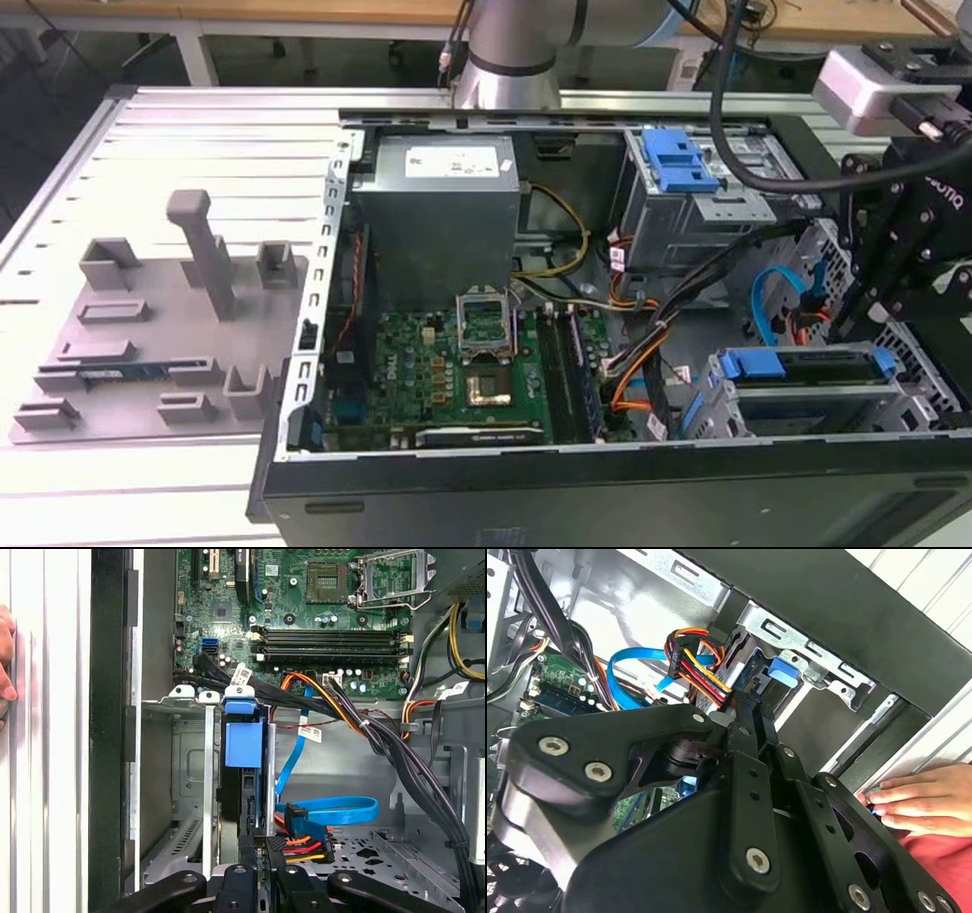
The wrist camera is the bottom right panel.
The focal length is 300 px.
Find how much deeper the blue rail at (784, 673) is than the point at (832, 821) in this image. (Unit: meters) Tell me briefly. Something like 0.074 meters.
Let me know the depth of the point at (718, 604). (Unit: meters) Tell me briefly. It's roughly 0.136 meters from the lens.
Estimate how far from the lens the point at (516, 617) is. (Unit: meters) Tell me briefly. Somewhere near 0.219 meters.
